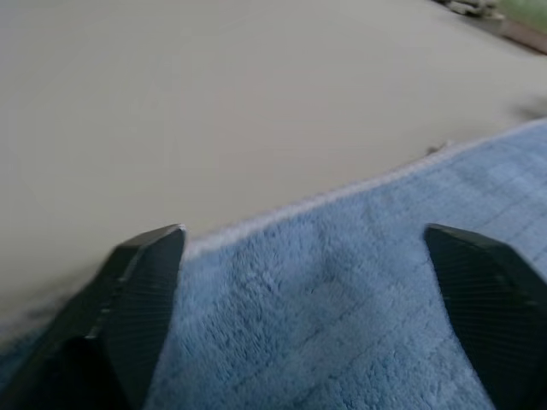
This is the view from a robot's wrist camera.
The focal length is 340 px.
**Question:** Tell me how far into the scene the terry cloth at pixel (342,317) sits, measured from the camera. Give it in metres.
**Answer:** about 0.109 metres

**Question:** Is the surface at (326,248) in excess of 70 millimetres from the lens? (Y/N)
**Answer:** Y

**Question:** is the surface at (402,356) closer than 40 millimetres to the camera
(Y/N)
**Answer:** N

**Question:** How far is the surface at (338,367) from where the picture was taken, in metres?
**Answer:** about 0.098 metres

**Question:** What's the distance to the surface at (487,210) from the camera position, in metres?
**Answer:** about 0.168 metres

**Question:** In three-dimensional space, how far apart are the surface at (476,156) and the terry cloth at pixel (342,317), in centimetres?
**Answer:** about 16.2 centimetres

